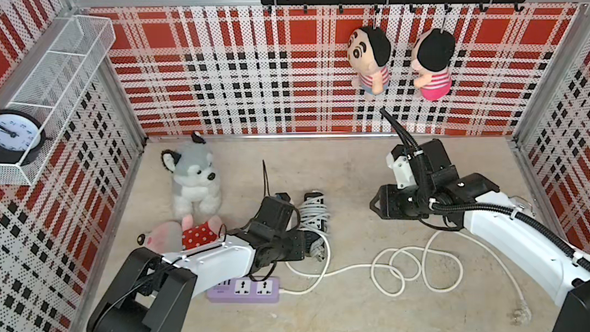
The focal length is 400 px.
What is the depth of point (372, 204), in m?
0.85
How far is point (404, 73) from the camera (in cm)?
112.5
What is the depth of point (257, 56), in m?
1.07
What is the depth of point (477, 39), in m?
1.04
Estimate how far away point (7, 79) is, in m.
0.74
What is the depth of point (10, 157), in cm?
63.4
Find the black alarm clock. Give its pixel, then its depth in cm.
(16, 136), 65.5 cm
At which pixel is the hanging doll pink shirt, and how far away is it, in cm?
(431, 69), 98.4 cm
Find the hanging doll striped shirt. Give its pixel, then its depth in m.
(369, 48), 0.928 m
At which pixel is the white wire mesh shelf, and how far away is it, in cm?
(64, 66), 76.2 cm
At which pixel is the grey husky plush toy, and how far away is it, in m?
(196, 193), 0.997 m
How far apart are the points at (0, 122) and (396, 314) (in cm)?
83.1
